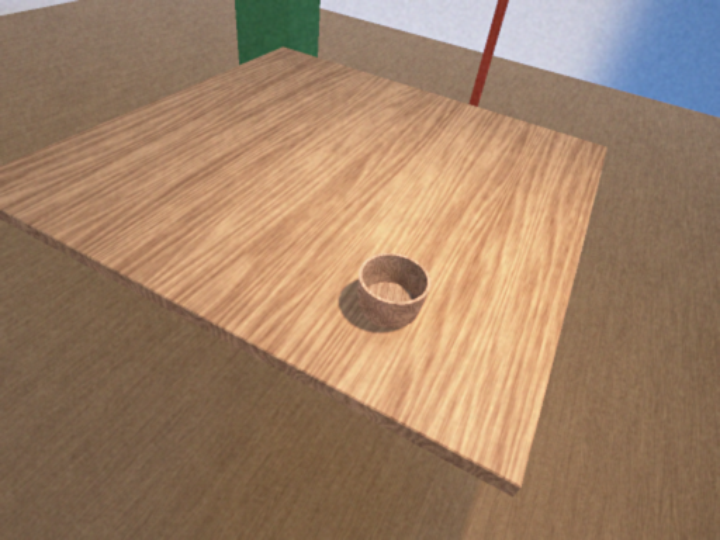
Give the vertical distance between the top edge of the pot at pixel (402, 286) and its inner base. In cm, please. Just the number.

5.2

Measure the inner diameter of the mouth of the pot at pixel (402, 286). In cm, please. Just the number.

9.4

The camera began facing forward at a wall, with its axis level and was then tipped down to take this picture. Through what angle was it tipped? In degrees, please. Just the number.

43

